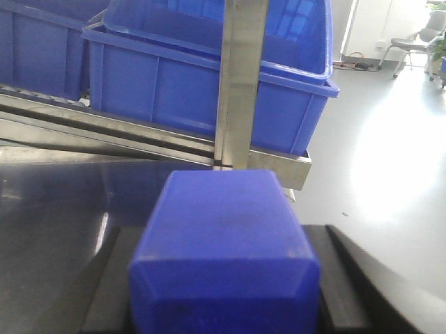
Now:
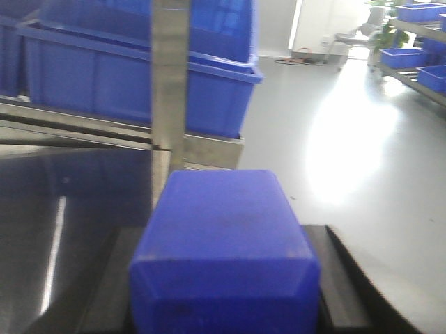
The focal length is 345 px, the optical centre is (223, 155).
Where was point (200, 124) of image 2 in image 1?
[264, 138]
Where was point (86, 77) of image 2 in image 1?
[149, 84]
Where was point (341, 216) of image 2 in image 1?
[397, 238]
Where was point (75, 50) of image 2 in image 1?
[140, 56]
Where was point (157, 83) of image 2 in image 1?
[224, 93]
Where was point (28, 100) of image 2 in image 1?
[90, 105]
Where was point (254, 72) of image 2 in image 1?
[327, 84]
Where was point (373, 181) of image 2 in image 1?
[434, 200]
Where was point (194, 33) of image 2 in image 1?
hidden
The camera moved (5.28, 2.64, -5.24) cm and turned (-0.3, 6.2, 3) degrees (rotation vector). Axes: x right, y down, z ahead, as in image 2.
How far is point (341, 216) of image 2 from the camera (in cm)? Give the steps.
Same point in image 1: (397, 238)
Lens distortion: small
Without the rotation = (397, 238) rotated by (0.3, -6.2, -3) degrees = (356, 224)
Shift in x = 356 - 341 = 15 px
Pixels from centre = 356 - 223 = 133 px
Depth = (focal length * move right - pixels from centre * move ahead) / shift = (345 * 5.28 - 133 * (-5.24)) / 15 = (1821.6 - (-696.92)) / 15 = 2518.52 / 15 = 167.9 cm
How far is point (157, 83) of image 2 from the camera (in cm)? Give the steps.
Same point in image 1: (224, 93)
Lens distortion: small
Without the rotation = (224, 93) rotated by (0.3, -6.2, -3) degrees = (183, 92)
Shift in x = 183 - 157 = 26 px
Pixels from centre = 183 - 223 = -40 px
Depth = (focal length * move right - pixels from centre * move ahead) / shift = (345 * 5.28 - (-40) * (-5.24)) / 26 = (1821.6 - 209.6) / 26 = 1612 / 26 = 62.0 cm
